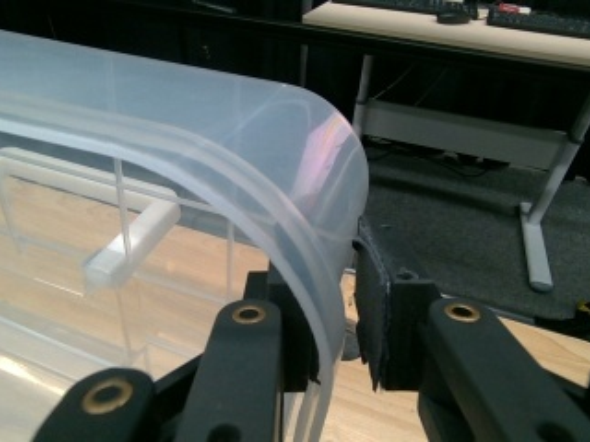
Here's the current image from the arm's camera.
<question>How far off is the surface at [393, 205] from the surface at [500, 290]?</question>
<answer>About 0.54 m.</answer>
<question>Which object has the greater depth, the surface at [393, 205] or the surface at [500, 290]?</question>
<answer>The surface at [393, 205].</answer>
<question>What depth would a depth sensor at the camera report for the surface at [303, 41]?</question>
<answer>About 0.99 m.</answer>
